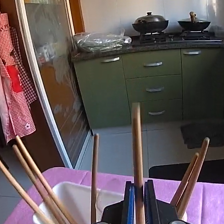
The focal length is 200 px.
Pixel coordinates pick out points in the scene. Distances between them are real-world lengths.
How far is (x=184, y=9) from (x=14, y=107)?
1.760 meters

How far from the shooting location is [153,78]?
1.604 m

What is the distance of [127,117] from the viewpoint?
1821 mm

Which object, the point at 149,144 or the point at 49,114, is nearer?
the point at 49,114

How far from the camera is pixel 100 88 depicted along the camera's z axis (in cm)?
170.8

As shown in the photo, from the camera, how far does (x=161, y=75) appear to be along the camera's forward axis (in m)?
1.583

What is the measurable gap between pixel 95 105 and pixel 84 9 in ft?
3.386

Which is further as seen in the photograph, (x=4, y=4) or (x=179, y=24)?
(x=179, y=24)

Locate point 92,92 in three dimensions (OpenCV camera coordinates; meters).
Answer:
(-0.172, -0.172, 1.739)

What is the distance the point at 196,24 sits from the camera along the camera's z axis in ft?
4.898

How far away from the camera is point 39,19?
1158 millimetres

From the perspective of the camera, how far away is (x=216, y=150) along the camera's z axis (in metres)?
1.403

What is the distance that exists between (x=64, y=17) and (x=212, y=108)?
1.531m

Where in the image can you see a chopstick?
(138, 146)

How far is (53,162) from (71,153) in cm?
14.9

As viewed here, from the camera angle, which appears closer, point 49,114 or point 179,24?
point 49,114

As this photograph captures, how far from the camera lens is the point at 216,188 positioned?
32.8 cm

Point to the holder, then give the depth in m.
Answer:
(63, 196), 0.206 m

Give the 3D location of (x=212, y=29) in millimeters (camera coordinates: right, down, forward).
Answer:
(996, -892, 1775)
